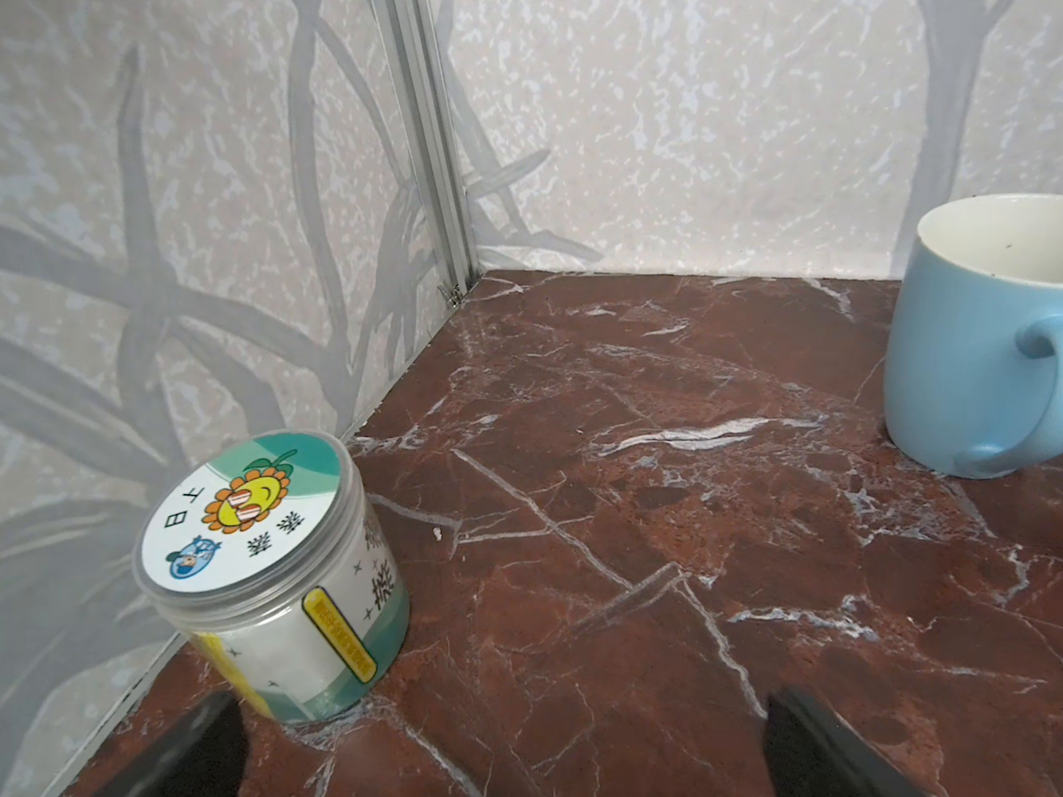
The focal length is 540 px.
Would it be false to say the handle at <1058, 338> is to the left of the can at <266, 567> from the camera's view?
Yes.
If the image were rotated 180 degrees, which side would the handle at <1058, 338> be on, left or right?
Left.
Which side should I shove the can at <266, 567> from, left or right, so it slides out of the frame across the closer side edge?
Right.
